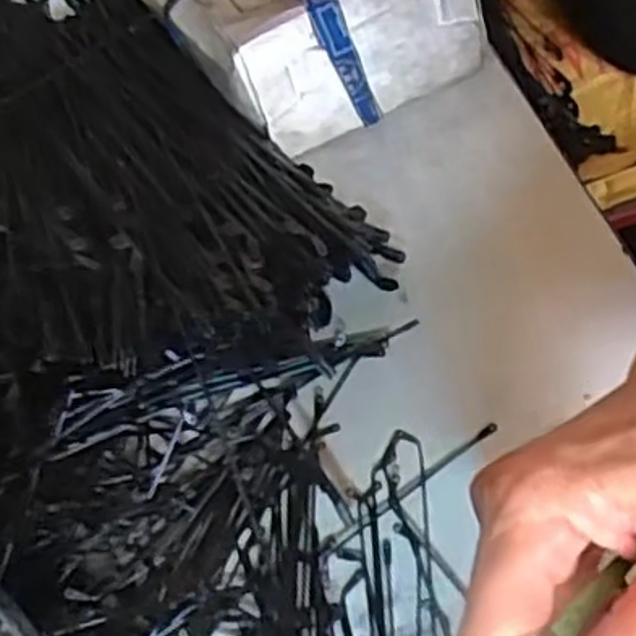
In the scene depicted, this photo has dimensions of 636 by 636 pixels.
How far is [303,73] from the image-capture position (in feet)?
1.368

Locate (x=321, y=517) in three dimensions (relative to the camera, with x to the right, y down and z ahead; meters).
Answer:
(0.002, 0.073, 0.364)

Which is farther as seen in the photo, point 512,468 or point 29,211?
point 29,211

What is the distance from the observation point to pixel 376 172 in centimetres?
44.4

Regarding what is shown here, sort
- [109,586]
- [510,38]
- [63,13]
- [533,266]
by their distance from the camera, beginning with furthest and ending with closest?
[510,38], [63,13], [533,266], [109,586]

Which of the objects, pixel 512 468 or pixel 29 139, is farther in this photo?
pixel 29 139

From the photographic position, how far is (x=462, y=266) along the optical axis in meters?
0.411

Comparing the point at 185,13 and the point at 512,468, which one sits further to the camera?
the point at 185,13

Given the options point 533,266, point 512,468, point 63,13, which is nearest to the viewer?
point 512,468

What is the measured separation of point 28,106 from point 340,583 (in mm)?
250

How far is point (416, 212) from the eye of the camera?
0.427 m

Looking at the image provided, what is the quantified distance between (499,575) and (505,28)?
622 millimetres

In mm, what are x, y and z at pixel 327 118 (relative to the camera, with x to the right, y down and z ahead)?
(5, -94, 446)

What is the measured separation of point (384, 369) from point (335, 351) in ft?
0.071

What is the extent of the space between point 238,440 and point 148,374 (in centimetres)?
4.3

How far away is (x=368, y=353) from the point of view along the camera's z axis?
39.6 centimetres

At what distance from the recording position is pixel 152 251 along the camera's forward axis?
39.1 cm

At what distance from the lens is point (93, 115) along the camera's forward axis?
43.3 centimetres

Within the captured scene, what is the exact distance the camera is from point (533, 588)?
0.250 meters

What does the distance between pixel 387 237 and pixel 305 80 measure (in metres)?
0.080

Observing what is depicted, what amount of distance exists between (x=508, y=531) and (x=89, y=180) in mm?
249

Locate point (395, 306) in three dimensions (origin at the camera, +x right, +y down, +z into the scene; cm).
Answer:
(3.3, -0.5, 40.6)

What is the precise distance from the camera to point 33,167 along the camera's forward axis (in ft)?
1.386
